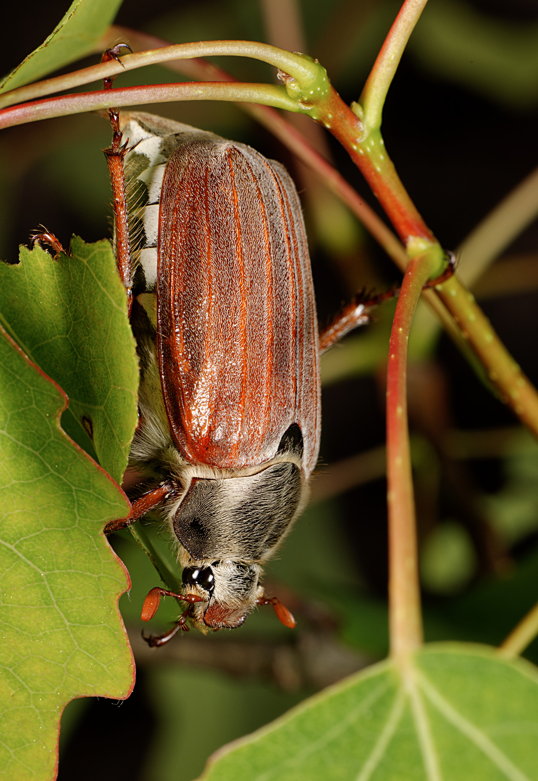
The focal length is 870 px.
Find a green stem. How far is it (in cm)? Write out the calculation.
Location: (402, 469)
Edges: (399, 653), (411, 260)
Size in the image = √((411 − 399)² + (653 − 260)²) = 393 px
True size ≈ 2.0 cm
Depth = focal length × true size / size in the image = 870 × 2.0 / 393 = 4.4 cm
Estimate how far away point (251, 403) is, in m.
0.06
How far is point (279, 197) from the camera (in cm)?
6.3
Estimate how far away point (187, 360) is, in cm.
6.1
